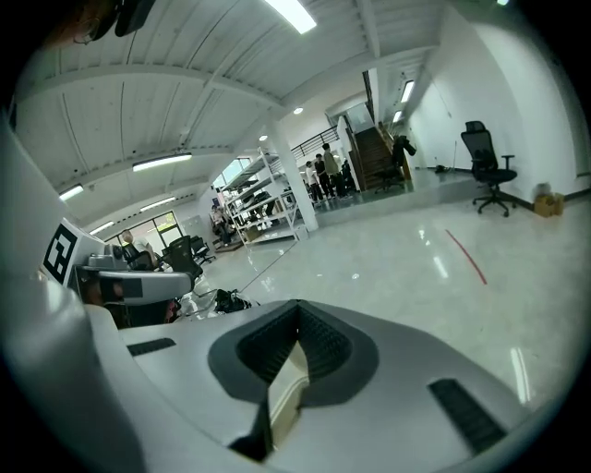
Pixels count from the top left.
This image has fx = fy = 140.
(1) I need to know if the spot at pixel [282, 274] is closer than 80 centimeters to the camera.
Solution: nope
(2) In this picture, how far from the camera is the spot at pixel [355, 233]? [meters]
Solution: Somewhere near 2.04 meters.
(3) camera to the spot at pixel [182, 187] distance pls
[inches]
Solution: Maybe 147 inches.
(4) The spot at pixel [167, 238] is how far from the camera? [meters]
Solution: 4.47 meters from the camera.
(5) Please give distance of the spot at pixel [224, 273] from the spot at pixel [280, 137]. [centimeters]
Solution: About 306 centimeters, straight-line.
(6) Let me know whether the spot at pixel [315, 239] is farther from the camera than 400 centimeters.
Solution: nope
